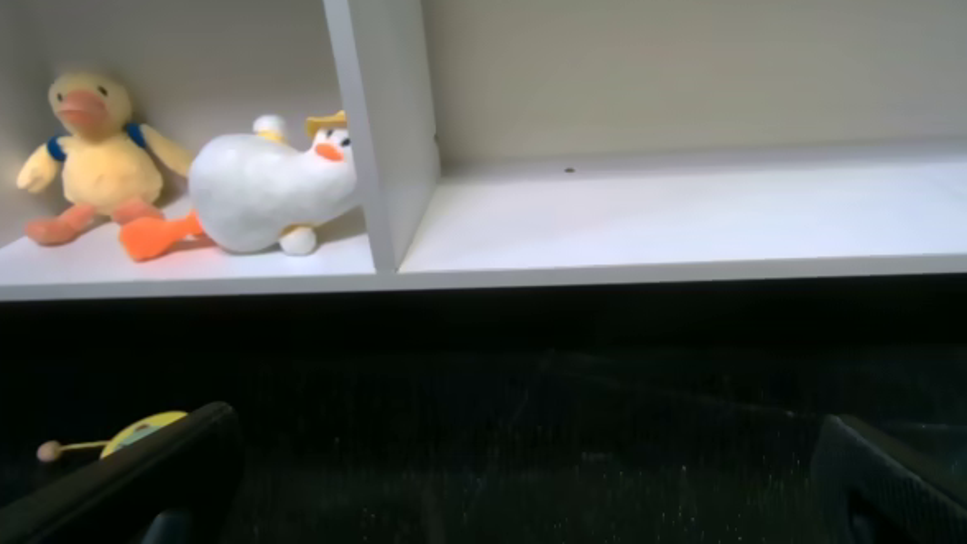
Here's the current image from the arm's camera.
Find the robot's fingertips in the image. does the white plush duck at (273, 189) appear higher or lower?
higher
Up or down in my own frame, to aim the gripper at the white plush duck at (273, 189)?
down
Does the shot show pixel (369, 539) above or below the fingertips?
below
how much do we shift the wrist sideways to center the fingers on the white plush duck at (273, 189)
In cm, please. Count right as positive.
-14.3
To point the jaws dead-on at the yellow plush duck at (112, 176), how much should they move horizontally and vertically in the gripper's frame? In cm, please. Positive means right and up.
[-30.1, -6.8]
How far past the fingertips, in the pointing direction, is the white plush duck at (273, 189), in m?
0.233
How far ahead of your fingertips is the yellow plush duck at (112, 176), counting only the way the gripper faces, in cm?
30.9
